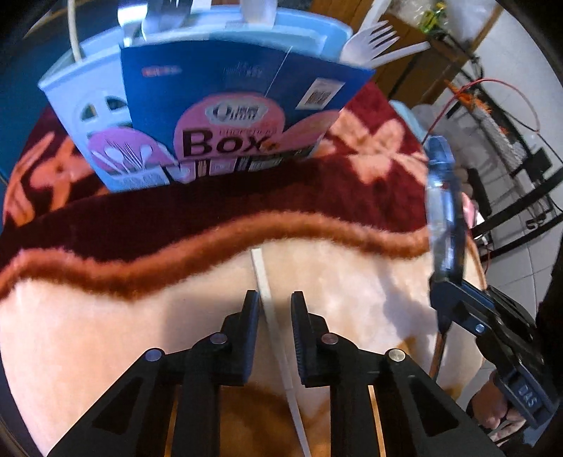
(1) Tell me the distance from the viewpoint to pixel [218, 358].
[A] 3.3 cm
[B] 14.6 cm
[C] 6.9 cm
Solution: C
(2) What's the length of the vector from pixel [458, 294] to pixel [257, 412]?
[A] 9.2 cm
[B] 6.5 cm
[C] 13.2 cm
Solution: C
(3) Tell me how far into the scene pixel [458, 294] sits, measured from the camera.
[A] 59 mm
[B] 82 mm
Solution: B
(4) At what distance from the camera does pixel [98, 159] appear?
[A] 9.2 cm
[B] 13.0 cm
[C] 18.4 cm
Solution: A
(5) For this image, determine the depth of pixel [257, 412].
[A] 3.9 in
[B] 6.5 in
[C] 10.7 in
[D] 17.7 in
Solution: A
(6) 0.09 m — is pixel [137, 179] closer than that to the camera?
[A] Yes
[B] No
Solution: B
